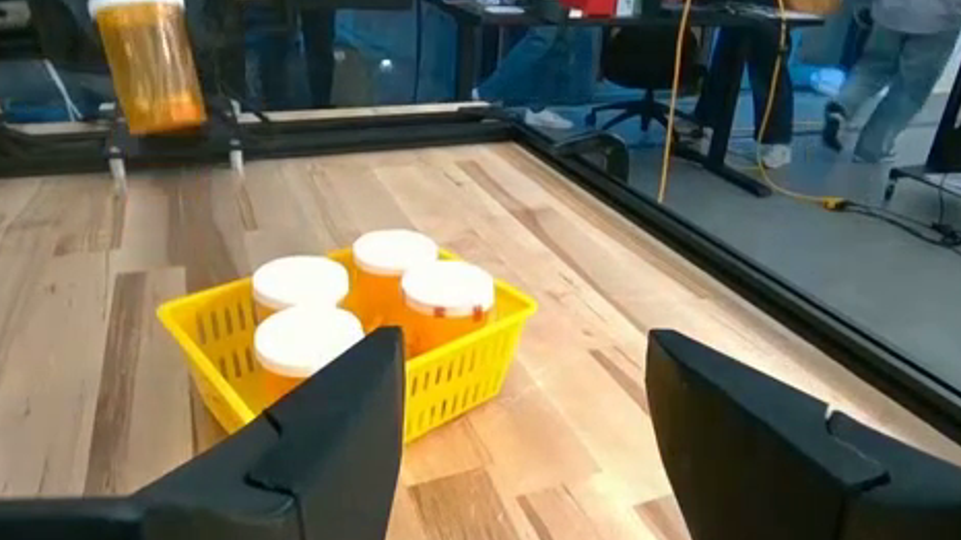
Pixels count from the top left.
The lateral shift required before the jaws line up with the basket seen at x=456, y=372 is 0.7 in left.
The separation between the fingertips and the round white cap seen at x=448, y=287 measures 8.4 in.
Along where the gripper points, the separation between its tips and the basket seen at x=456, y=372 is 7.0 in.
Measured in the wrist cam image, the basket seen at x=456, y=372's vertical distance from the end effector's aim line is 4.5 in down.
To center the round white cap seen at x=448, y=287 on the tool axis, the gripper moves 0.9 in left and 3.1 in down.
